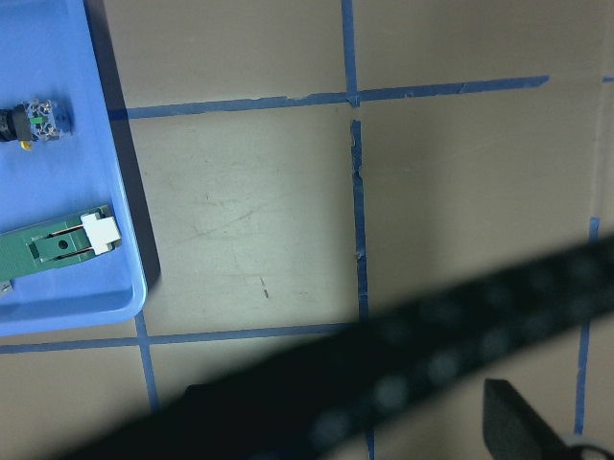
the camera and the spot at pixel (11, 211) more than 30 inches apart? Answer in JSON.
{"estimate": false}
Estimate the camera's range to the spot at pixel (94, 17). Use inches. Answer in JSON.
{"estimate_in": 15.9}
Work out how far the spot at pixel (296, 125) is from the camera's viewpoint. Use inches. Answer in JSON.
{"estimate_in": 16.9}
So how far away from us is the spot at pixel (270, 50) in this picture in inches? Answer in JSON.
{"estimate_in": 16.2}
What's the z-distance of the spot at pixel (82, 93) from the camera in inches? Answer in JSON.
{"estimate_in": 16.6}
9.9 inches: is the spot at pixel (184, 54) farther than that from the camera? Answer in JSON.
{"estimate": true}
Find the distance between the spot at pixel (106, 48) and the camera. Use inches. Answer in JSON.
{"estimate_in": 16.2}
